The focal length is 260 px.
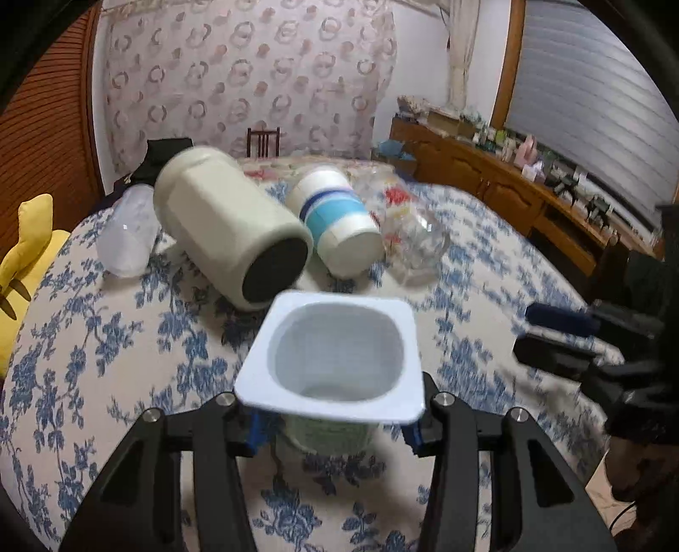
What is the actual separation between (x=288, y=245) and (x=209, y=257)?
0.049m

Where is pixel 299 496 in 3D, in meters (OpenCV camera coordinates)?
(-0.019, 0.105, 0.095)

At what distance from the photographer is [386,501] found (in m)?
0.096

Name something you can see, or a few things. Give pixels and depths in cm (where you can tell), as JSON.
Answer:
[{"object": "clear plastic cup", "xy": [127, 232]}, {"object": "white plastic yogurt cup", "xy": [335, 361], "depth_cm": 11.8}, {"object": "wooden sideboard", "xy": [509, 187], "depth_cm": 109.0}]

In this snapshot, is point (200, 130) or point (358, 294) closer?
point (358, 294)

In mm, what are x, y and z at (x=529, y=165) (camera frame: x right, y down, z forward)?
(1032, -628, 1018)

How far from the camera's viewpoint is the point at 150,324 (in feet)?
0.499

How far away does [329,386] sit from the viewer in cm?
12.1

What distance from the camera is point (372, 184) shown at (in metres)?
0.242

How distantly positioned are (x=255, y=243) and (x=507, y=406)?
19.7cm

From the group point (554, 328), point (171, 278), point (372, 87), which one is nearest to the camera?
point (554, 328)

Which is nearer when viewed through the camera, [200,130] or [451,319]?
[451,319]

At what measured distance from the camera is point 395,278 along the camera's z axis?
0.225m

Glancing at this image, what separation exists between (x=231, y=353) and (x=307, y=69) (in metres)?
2.048

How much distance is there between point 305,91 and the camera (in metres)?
1.546

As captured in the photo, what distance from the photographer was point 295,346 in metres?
0.111

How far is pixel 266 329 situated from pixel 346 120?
213.5cm

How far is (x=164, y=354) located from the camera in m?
0.138
